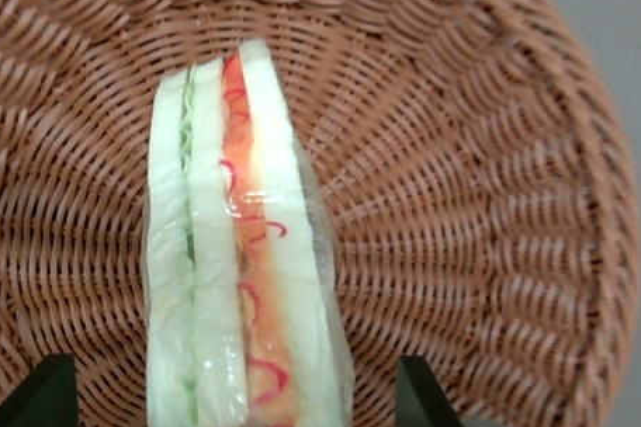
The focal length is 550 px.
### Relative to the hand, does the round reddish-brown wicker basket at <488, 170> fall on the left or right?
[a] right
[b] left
a

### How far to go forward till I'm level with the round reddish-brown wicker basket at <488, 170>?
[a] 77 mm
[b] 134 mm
a

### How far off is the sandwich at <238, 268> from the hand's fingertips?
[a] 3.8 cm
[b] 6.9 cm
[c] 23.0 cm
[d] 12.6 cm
a

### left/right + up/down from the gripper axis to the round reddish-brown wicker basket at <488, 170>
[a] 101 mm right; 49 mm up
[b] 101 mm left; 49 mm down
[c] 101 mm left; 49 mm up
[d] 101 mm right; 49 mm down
a

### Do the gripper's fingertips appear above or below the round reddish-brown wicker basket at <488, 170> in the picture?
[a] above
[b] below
b

